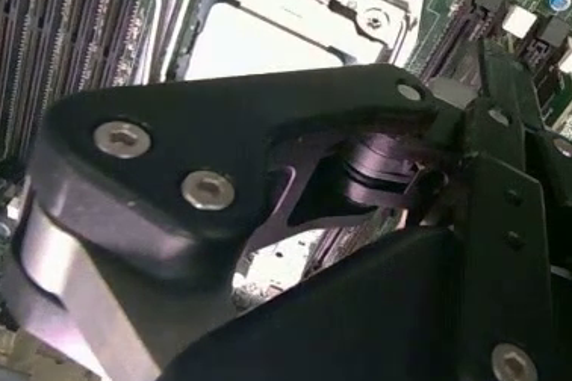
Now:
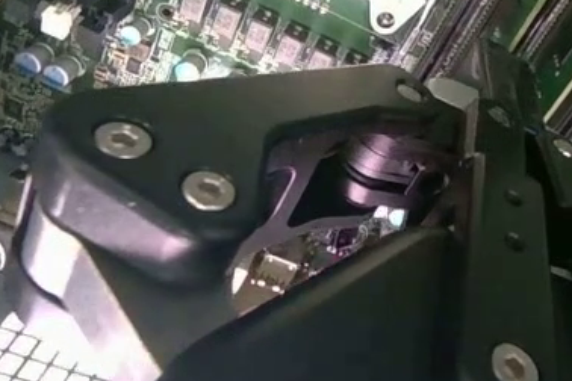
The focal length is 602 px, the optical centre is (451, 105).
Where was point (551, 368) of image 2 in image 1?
on the gripper
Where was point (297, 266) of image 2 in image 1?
out of view
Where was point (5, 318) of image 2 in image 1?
out of view
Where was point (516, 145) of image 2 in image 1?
on the gripper
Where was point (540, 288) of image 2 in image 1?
on the gripper
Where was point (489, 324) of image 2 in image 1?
on the gripper
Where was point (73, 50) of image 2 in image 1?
hidden
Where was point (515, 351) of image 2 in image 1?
on the gripper
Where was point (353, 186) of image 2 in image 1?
on the gripper
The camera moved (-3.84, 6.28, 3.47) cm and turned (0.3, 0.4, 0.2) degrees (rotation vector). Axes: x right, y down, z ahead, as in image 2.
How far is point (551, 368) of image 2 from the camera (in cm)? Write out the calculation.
In image 1: it moves with the camera, so can't triangulate
Depth ≈ 6.7 cm
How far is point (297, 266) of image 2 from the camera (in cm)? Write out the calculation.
In image 1: out of view, so can't triangulate
Depth ≈ 22.6 cm
